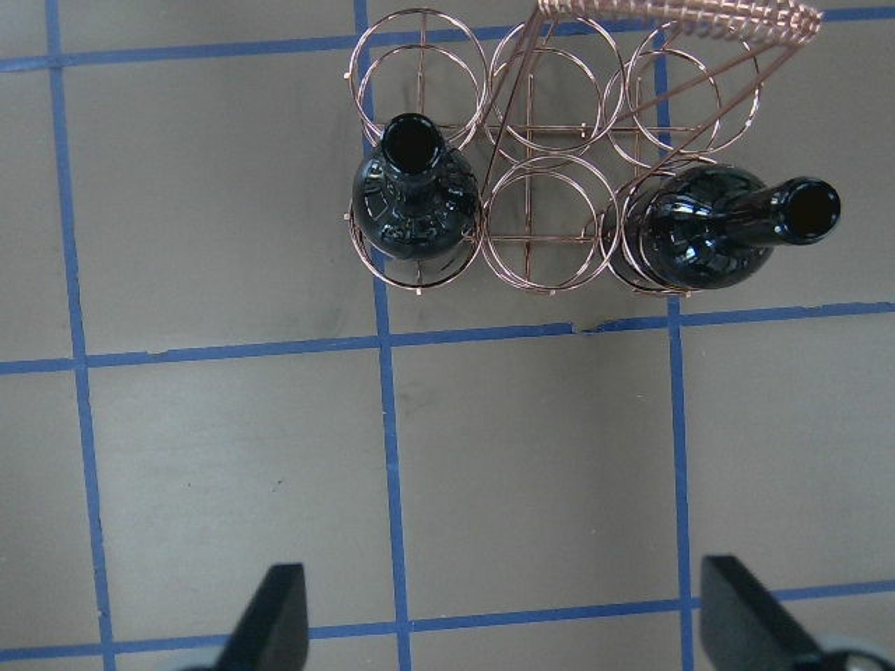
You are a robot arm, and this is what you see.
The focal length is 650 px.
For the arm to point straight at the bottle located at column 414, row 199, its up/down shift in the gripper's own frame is 0.11 meters up.
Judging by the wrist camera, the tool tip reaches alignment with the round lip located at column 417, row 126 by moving up.
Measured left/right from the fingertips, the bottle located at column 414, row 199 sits 0.03 meters to the left.
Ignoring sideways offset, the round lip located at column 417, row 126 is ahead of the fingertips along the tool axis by 0.12 meters.
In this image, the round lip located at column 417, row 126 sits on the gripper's left.
